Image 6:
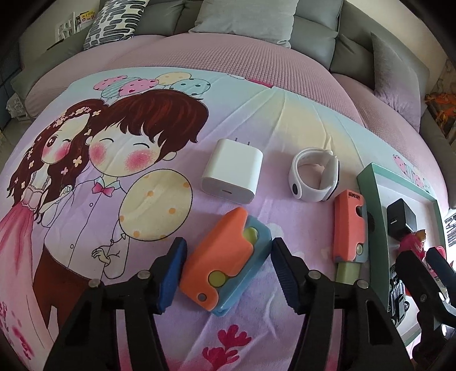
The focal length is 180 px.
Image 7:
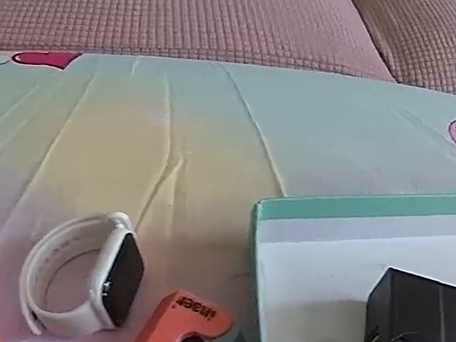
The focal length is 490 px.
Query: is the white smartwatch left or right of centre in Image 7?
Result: Left.
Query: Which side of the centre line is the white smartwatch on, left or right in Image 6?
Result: Right.
